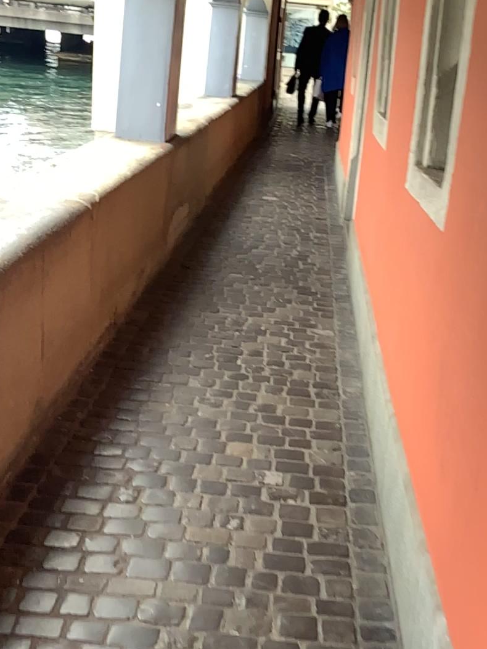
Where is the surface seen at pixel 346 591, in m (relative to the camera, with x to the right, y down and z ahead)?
(0.26, 0.67, 2.49)

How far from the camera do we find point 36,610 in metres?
2.32

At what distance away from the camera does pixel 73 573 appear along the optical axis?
2.48m

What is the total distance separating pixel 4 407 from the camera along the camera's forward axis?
2875 millimetres

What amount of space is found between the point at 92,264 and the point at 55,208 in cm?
46

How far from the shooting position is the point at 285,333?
14.5 feet

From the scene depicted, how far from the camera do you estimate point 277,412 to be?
355 cm

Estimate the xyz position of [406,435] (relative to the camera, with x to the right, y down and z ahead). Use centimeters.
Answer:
(39, 27, 237)

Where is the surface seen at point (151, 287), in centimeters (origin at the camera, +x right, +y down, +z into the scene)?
(-46, -19, 494)

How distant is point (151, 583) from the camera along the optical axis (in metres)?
2.47

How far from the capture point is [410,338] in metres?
2.51

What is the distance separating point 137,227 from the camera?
186 inches

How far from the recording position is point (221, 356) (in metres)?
4.07
